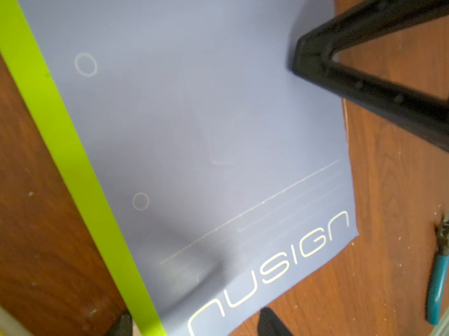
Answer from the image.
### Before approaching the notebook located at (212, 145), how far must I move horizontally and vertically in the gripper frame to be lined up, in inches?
Right 0.2 inches, up 2.4 inches.

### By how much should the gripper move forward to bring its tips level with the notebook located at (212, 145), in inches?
Roughly 1.4 inches.

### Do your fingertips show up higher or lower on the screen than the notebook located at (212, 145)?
Lower.

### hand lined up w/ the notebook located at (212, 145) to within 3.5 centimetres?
No.

